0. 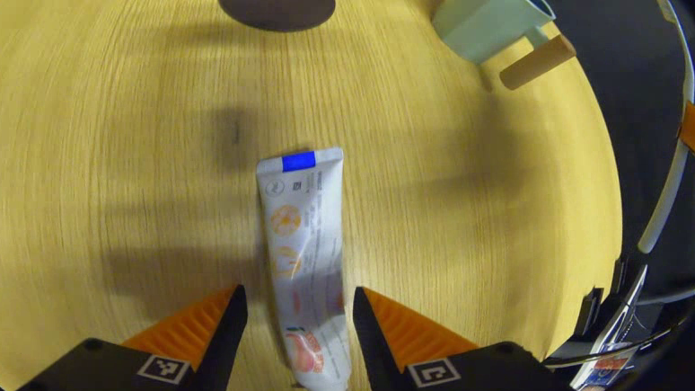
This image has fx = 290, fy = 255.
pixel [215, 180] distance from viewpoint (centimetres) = 13
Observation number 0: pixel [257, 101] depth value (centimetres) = 14
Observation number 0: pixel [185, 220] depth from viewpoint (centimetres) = 12
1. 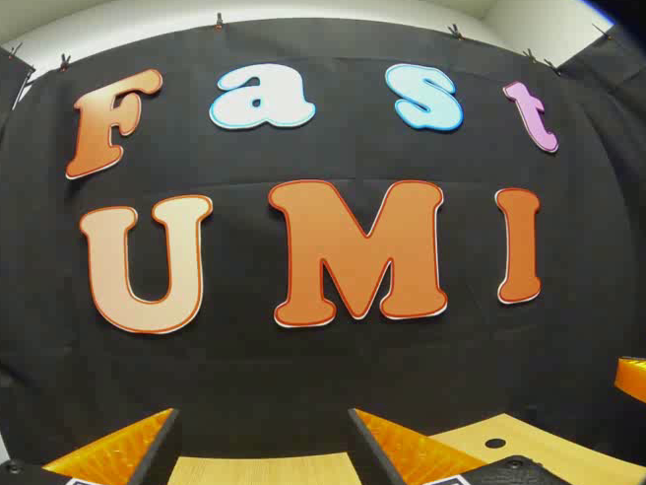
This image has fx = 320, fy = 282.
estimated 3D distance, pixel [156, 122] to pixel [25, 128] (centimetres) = 49
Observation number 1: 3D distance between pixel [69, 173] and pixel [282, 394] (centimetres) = 77
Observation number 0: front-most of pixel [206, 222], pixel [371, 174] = pixel [206, 222]
